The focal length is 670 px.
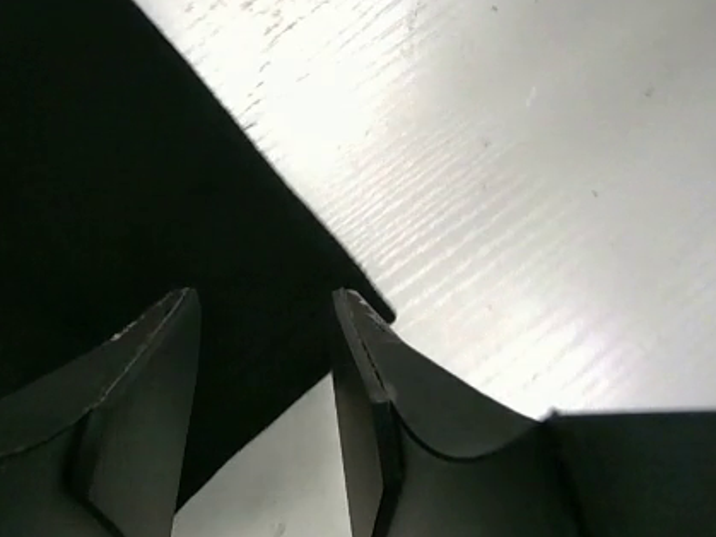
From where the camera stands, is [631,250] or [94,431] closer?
[94,431]

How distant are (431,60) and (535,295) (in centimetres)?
7.0

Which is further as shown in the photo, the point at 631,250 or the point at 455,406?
the point at 631,250

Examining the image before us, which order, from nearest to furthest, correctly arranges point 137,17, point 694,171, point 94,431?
1. point 94,431
2. point 137,17
3. point 694,171

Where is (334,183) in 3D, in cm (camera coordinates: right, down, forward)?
(-0.7, -2.3, 18.1)

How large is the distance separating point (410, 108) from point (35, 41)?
104mm

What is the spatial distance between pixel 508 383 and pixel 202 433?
0.274 ft

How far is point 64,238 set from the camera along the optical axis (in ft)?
0.560

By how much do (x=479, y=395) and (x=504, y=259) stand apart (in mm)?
102

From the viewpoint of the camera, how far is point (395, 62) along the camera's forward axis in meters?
0.182

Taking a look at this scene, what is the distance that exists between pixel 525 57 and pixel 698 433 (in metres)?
0.167

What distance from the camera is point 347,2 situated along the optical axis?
0.590 ft

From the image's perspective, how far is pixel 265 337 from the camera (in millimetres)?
179

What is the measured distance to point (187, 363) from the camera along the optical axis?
13.9 cm

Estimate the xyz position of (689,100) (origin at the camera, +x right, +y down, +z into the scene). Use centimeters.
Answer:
(9.1, -4.7, 19.2)

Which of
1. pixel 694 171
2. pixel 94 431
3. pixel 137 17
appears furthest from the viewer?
pixel 694 171

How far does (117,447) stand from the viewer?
0.083 meters

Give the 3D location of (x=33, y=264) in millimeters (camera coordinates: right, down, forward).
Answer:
(-87, -1, 170)

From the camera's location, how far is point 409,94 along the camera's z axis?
0.183 m

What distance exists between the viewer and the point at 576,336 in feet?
0.622

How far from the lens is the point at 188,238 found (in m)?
0.176

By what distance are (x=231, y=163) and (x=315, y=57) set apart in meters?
0.037

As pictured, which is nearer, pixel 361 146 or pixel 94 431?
pixel 94 431
